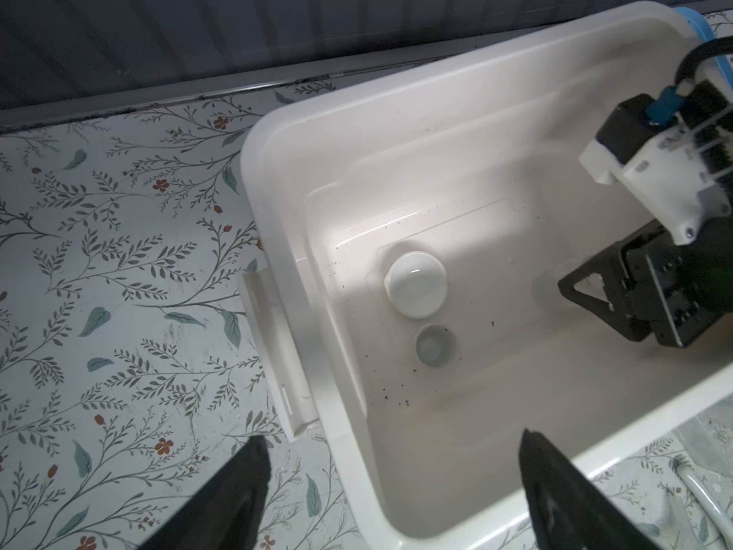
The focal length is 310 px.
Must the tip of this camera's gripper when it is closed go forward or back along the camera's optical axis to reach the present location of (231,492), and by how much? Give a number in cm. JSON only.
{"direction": "back", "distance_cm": 1.8}

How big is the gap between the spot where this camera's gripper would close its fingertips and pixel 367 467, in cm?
6.7

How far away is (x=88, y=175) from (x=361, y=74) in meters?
0.323

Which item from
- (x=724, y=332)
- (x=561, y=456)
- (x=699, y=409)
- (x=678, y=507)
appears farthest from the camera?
(x=678, y=507)

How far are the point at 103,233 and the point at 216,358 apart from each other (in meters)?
0.172

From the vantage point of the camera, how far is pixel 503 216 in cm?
35.2

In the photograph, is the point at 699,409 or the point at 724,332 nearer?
the point at 699,409

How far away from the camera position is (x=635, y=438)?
14.9 centimetres

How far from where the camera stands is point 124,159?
36.5 cm

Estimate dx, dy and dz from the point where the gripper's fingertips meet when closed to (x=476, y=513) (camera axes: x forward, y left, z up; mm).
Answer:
(52, -45, -58)

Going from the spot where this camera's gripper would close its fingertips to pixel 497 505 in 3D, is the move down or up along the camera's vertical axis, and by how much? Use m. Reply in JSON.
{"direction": "down", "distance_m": 0.054}

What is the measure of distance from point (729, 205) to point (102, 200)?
530 mm

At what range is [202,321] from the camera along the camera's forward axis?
1.089ft

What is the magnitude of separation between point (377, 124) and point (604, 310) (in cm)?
21.3

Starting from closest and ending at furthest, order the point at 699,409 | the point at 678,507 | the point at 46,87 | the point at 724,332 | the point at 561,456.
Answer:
the point at 561,456, the point at 699,409, the point at 724,332, the point at 678,507, the point at 46,87

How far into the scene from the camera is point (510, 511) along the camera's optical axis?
0.472 feet

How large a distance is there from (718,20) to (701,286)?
0.554 meters

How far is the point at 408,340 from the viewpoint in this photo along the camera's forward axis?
325 millimetres

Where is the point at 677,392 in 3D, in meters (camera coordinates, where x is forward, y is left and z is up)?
(0.156, -0.174, -0.061)

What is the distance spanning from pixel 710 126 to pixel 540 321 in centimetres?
21.4

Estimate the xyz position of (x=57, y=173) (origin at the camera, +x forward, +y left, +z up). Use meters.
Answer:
(0.361, 0.324, 0.101)

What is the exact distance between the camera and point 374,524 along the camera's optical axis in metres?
0.142

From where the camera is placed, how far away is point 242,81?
0.395 meters

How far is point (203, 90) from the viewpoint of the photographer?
0.393 meters

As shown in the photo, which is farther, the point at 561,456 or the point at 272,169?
the point at 272,169

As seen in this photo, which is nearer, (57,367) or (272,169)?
(272,169)

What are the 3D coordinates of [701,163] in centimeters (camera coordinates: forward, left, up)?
(16.4, -19.8, 6.2)
